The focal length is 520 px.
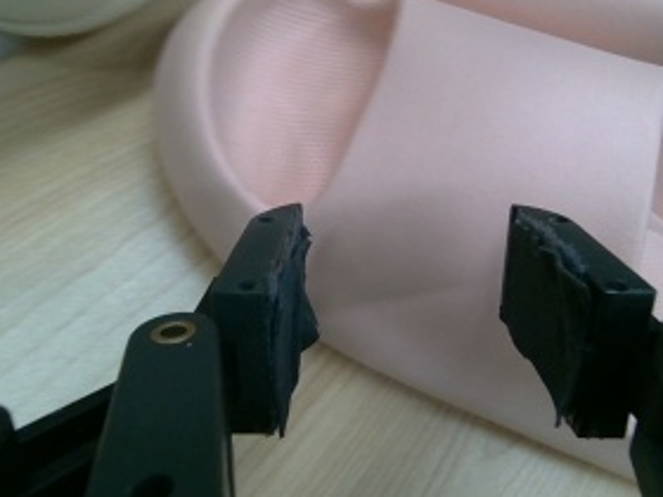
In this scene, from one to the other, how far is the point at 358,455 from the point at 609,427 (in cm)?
8.9

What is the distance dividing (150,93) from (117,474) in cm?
15.0

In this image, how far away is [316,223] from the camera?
0.13m

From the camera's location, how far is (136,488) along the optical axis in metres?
0.05

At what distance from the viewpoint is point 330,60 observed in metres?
0.17

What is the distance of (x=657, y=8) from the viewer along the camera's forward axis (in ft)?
0.50

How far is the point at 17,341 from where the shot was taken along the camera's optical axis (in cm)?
14.0

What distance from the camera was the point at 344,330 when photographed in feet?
0.49

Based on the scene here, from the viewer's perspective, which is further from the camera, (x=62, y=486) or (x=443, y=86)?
(x=443, y=86)

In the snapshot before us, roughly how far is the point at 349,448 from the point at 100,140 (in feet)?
0.40

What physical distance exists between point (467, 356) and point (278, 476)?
0.207 ft

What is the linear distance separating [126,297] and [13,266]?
31mm

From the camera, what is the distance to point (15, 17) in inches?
5.81

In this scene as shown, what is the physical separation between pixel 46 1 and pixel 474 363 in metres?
0.16

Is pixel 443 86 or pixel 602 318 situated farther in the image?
pixel 443 86

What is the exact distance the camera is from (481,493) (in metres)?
0.16

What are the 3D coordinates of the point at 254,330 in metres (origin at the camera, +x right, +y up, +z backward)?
(-0.011, -0.012, -0.076)

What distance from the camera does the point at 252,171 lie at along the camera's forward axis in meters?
0.15

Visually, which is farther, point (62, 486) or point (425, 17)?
point (425, 17)

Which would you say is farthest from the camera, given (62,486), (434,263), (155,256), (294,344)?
(155,256)

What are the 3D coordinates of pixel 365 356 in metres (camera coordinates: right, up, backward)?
(0.010, -0.032, -0.153)

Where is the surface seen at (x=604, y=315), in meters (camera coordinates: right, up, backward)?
(0.039, -0.010, -0.072)

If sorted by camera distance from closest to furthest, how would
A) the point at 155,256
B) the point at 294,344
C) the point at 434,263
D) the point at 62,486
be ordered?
the point at 62,486, the point at 294,344, the point at 434,263, the point at 155,256
